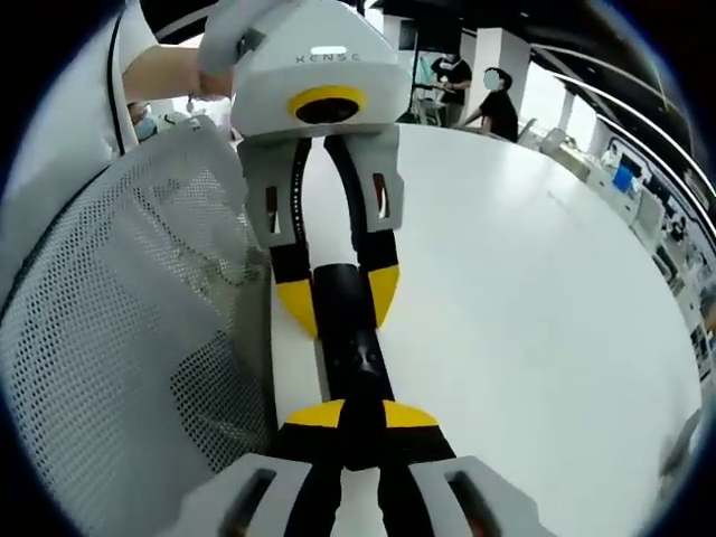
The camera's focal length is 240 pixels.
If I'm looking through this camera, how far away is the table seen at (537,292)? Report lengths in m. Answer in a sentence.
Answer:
Measured from the camera, the table seen at (537,292) is 0.199 metres away.
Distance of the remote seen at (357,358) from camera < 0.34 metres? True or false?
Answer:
True
